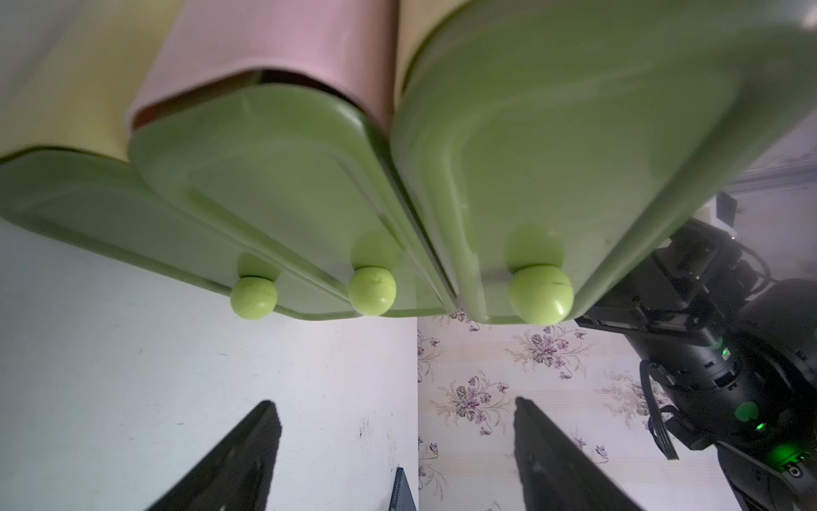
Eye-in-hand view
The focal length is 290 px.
| forward gripper travel left to the round knob seen at (251,286) | 1.7 inches. |
| hand lateral shift for the round knob seen at (251,286) | Left by 2.6 inches. |
